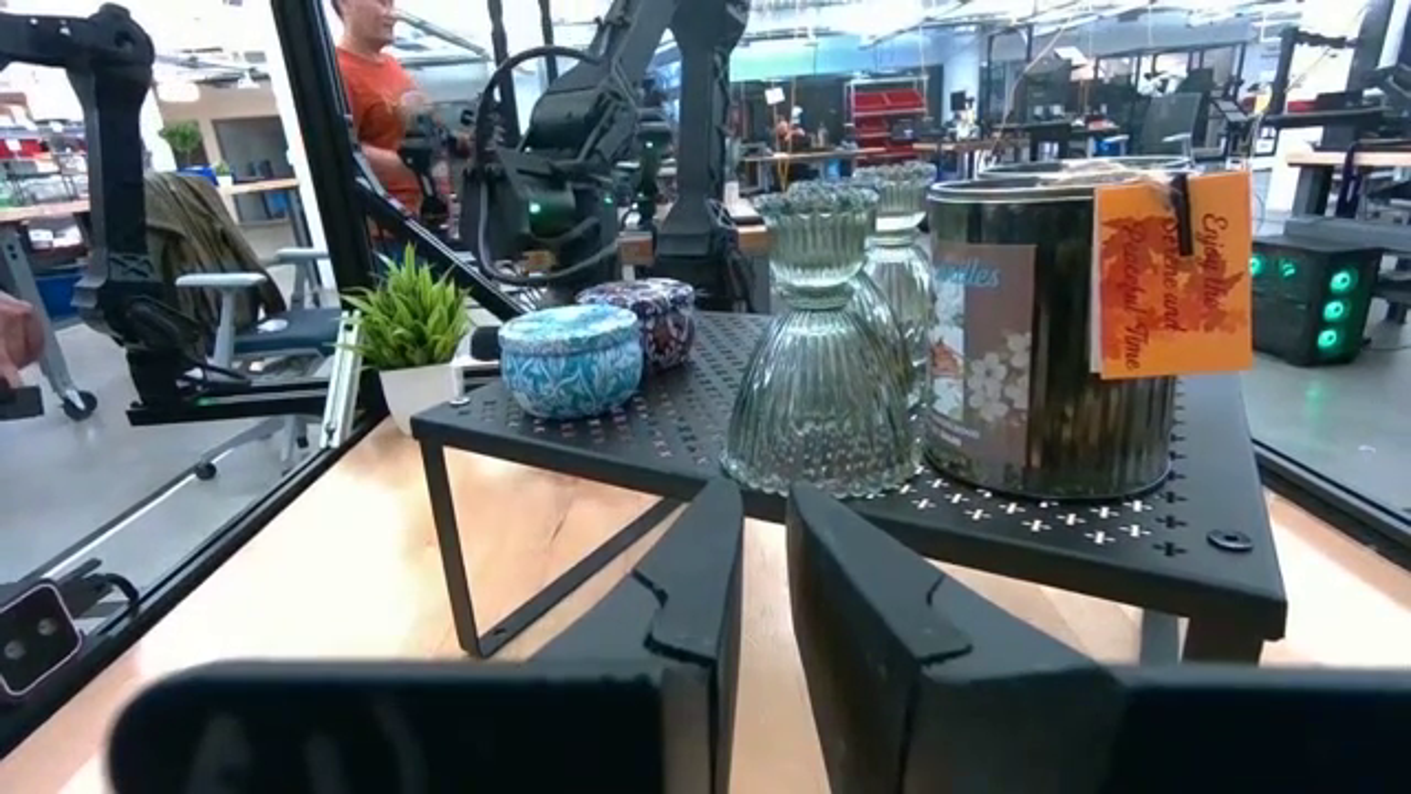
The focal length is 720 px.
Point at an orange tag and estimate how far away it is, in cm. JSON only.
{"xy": [1173, 305], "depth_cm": 18.2}
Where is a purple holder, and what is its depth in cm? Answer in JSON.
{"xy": [658, 298], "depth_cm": 34.0}
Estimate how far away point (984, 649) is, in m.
0.060
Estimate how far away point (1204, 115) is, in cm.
331.0
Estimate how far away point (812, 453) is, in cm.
23.6
